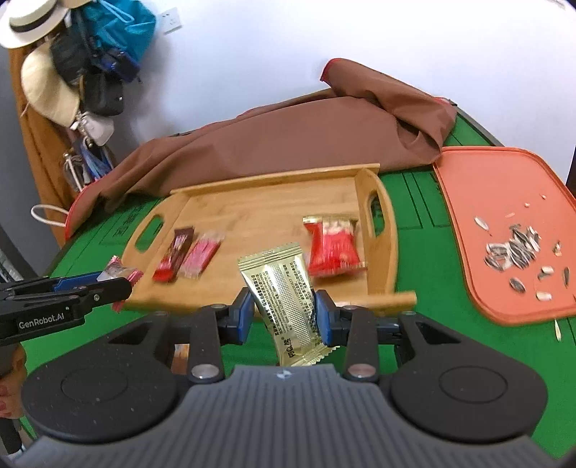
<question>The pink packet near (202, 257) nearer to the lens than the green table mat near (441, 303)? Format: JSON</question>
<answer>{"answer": false}</answer>
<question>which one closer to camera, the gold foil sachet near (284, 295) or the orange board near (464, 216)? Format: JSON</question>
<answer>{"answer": "gold foil sachet"}</answer>
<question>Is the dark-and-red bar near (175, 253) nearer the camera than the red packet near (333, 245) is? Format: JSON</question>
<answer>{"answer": false}</answer>
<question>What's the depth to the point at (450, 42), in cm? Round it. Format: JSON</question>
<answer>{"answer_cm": 60}</answer>
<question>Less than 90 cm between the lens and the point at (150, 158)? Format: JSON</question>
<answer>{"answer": true}</answer>
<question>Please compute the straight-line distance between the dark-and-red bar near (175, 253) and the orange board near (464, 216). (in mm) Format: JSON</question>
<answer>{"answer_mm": 390}</answer>
